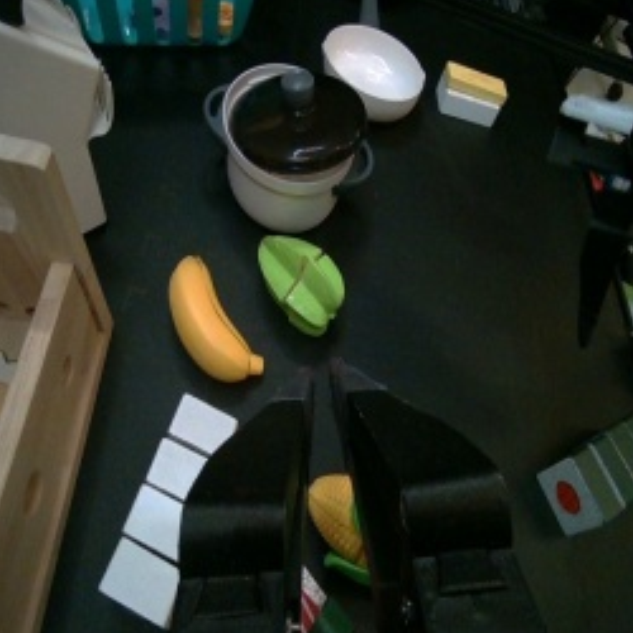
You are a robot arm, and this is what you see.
At what distance from the camera does the green leaf toy at pixel x=305, y=277 appear? 34.4 centimetres
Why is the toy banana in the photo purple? The toy banana is not purple; it is yellow-orange.
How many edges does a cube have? Twelve edges
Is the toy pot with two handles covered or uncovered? Covered with a lid
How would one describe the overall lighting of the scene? Rather dim
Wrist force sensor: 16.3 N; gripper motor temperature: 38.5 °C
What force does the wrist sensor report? 16.3 N
Which one is closer up, the black pot at pixel x=289, y=132 or the white bowl at pixel x=373, y=64? the black pot
